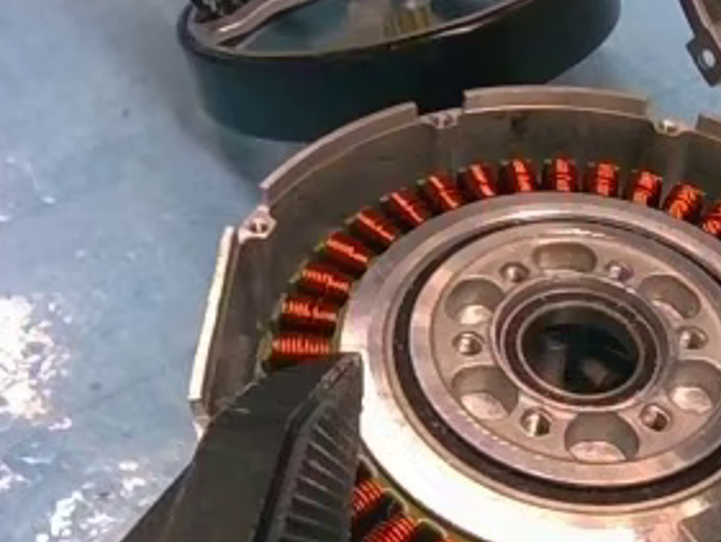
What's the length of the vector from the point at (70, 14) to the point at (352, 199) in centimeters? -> Around 11.7 cm.
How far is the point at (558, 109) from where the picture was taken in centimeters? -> About 15.4 cm from the camera.
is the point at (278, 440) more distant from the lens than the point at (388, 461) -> No
